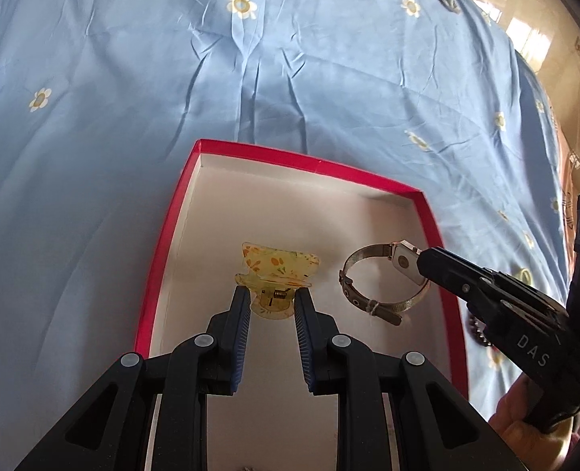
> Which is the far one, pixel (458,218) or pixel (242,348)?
pixel (458,218)
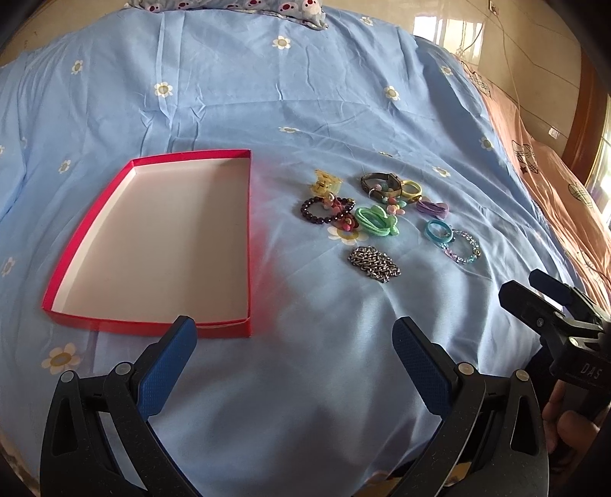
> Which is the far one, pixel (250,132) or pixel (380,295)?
pixel (250,132)
